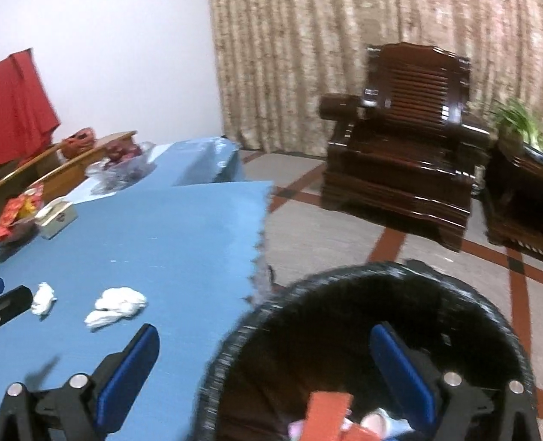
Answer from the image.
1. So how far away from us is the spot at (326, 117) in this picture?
Approximately 123.7 cm.
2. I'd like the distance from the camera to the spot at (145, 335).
Approximately 9.1 cm.
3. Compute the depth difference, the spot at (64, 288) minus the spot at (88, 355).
Approximately 11.7 cm.
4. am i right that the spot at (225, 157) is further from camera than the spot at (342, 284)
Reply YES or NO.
YES.
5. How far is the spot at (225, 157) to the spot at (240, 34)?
Approximately 176.5 cm.
